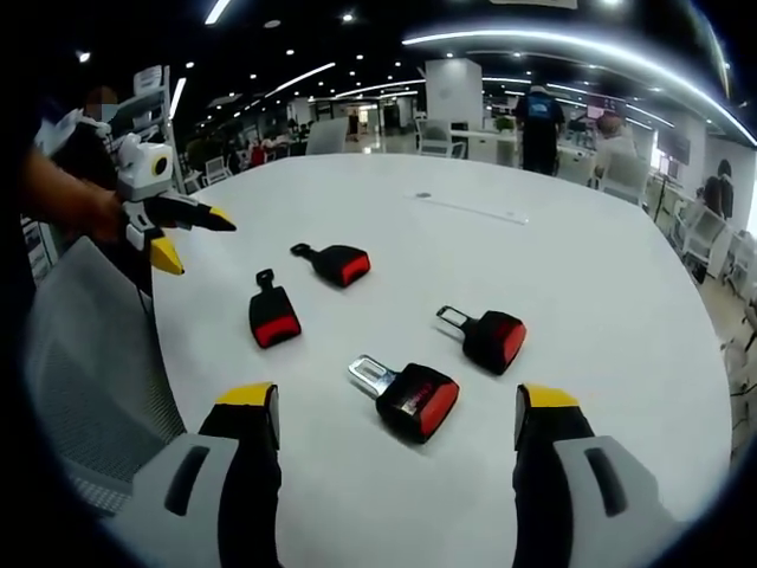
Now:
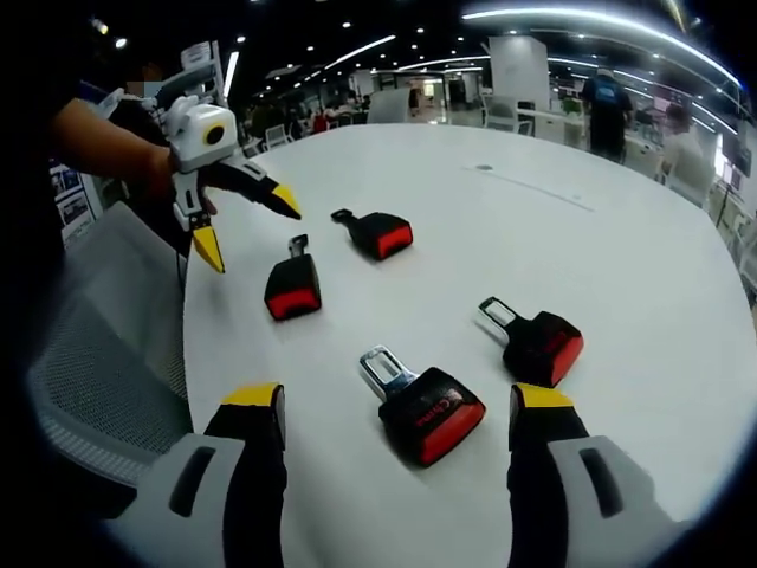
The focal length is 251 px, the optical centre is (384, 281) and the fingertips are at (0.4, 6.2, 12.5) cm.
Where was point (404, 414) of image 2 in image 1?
[396, 403]
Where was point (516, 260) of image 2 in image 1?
[460, 274]
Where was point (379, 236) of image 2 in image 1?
[341, 266]
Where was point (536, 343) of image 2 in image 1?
[486, 334]
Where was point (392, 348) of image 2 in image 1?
[371, 356]
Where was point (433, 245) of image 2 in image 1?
[389, 270]
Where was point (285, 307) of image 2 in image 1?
[270, 335]
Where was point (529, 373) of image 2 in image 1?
[485, 357]
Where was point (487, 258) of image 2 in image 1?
[436, 275]
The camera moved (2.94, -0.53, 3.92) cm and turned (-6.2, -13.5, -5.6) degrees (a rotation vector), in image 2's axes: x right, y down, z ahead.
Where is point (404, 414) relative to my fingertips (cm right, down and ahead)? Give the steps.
Match in image 1: (396, 403)
Lens distortion: small
With the camera's turn undone = (396, 403) rotated by (6.2, 13.5, 5.6) degrees = (444, 378)
Shift in x = 444 - 404 = 40 px
Pixels from centre = 444 - 384 = 60 px
Depth = (focal length * move right - pixels from centre * move ahead) / shift = (251 * 2.94 - 60 * 3.92) / 40 = (737.94 - 235.2) / 40 = 502.74 / 40 = 12.6 cm
Right of the camera ~ 1.1 cm
Down from the camera ~ 7.5 cm
Offset = (right, down, depth) - fingertips = (1.1, 7.5, 12.6) - (0.4, 6.2, 12.5) = (0.7, 1.3, 0.1) cm
Between the fingers? maybe
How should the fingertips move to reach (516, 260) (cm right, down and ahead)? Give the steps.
Match in image 1: (460, 274)
Lens distortion: too large to triangulate
Depth ~ 24.1 cm
Right of the camera ~ 14.0 cm
Down from the camera ~ -2.2 cm
Offset = (right, down, depth) - fingertips = (14.0, -2.2, 24.1) - (0.4, 6.2, 12.5) = (13.6, -8.4, 11.6) cm
Between the fingers? no
